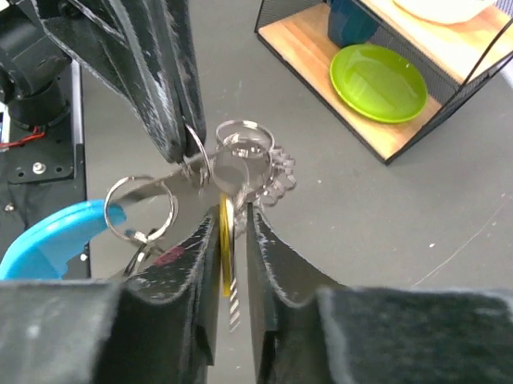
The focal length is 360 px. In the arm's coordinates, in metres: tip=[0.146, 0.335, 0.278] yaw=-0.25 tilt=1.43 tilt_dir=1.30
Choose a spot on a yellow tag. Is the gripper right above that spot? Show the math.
Yellow tag: pixel (224, 224)
Going straight down, the gripper lands at: (195, 319)
Offset right in the picture ≈ -0.006 m (measured in the arm's xy plane; from this camera angle, the point appears right of the landing spot)
Offset up in the picture ≈ -0.011 m (measured in the arm's xy plane; from this camera angle, the point appears above the landing spot)
Picture right, in the arm's axes = (cos(yaw), sin(yaw)) = (cos(-0.25), sin(-0.25)) = (0.969, -0.247)
Picture up, in the arm's axes = (-sin(yaw), cos(yaw)) = (0.247, 0.969)
Move = offset right · picture right + offset up · picture up = -0.006 · (0.969, -0.247) + (-0.011) · (0.247, 0.969) = (-0.009, -0.009) m
New position = tip + move = (0.146, 0.335) + (-0.009, -0.009) = (0.137, 0.326) m
Distance to move = √((-0.009)² + (-0.009)²) = 0.013 m
Lined up (within 0.02 m)? 0.013 < 0.02, so yes
